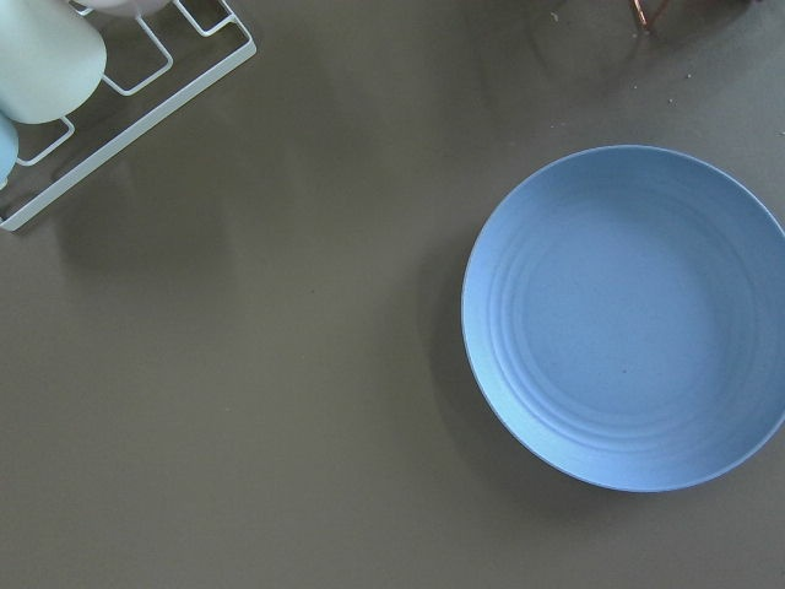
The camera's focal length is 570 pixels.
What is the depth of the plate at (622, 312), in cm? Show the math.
Real size ≈ 22.3 cm
Opposite edges: (623, 146), (623, 488)
Apparent size = 488 − 146 = 342 px
Depth = focal length × real size ÷ apparent size = 570 × 22.3 ÷ 342 = 37.2 cm
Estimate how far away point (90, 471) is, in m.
0.39
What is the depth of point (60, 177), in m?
0.42
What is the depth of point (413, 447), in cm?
38.7
